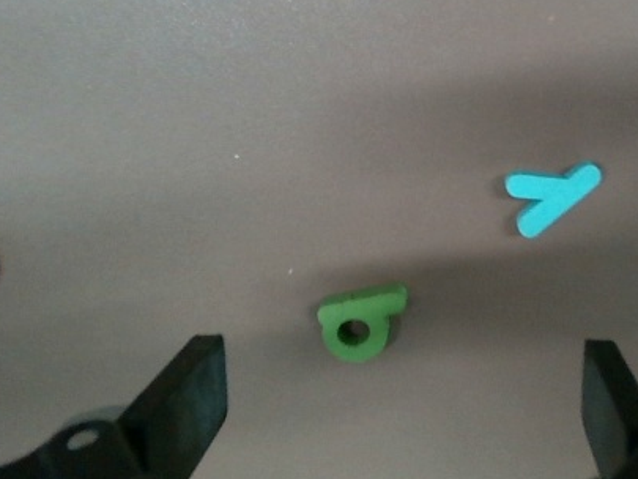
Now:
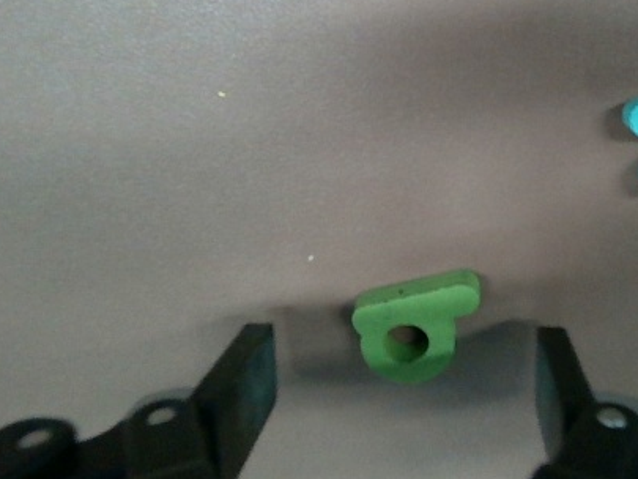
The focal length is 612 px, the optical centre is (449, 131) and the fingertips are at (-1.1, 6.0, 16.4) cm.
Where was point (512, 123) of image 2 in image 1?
[432, 182]
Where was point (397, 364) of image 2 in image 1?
[347, 347]
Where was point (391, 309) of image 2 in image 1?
[345, 308]
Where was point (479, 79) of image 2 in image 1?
[412, 151]
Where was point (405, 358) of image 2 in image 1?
[353, 343]
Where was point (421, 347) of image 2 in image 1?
[364, 335]
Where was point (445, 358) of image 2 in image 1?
[380, 343]
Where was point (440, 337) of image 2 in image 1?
[377, 329]
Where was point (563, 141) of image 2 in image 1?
[465, 196]
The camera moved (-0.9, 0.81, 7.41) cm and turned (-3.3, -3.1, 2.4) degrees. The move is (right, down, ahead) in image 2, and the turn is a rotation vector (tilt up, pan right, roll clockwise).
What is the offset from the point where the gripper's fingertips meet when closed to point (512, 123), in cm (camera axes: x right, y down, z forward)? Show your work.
Match in image 1: (432, 182)
Lens distortion: small
Without the rotation = (432, 182) rotated by (3.3, 3.1, -2.4) degrees = (467, 147)
Shift in x = 467 − 512 = -45 px
Pixels from centre = 467 − 449 = 18 px
Depth = (focal length × move right − pixels from centre × move ahead) / shift = (612 × (-0.9) − 18 × 7.41) / (-45) = (-550.8 − 133.38) / (-45) = -684.18 / (-45) = 15.2 cm
Right of the camera = (x − centre x) × depth / focal length = (512 − 449) × 15.2 / 612 = 1.6 cm
Down from the camera = (y − centre y) × depth / focal length = (123 − 131) × 15.2 / 612 = -0.2 cm
Offset = (right, down, depth) − fingertips = (1.6, -0.2, 15.2) − (-1.1, 6.0, 16.4) = (2.7, -6.2, -1.2) cm
Between the fingers? no
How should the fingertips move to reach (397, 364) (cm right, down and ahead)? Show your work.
Match in image 1: (347, 347)
Lens distortion: small
Without the rotation = (347, 347) rotated by (3.3, 3.1, -2.4) degrees = (390, 310)
Shift in y = 310 − 364 = -54 px
Pixels from centre = 310 − 131 = 179 px
Depth = (focal length × move down − pixels from centre × move ahead) / shift = (612 × 0.81 − 179 × 7.41) / (-54) = (495.72 − 1326.39) / (-54) = -830.67 / (-54) = 15.4 cm
Right of the camera = (x − centre x) × depth / focal length = (397 − 449) × 15.4 / 612 = -1.3 cm
Down from the camera = (y − centre y) × depth / focal length = (364 − 131) × 15.4 / 612 = 5.9 cm
Offset = (right, down, depth) − fingertips = (-1.3, 5.9, 15.4) − (-1.1, 6.0, 16.4) = (-0.2, -0.1, -1.0) cm
Between the fingers? yes
